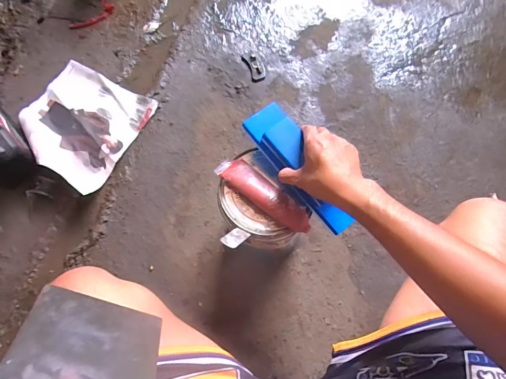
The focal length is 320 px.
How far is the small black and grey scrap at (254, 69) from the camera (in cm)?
86.0
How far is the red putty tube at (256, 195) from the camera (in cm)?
50.9
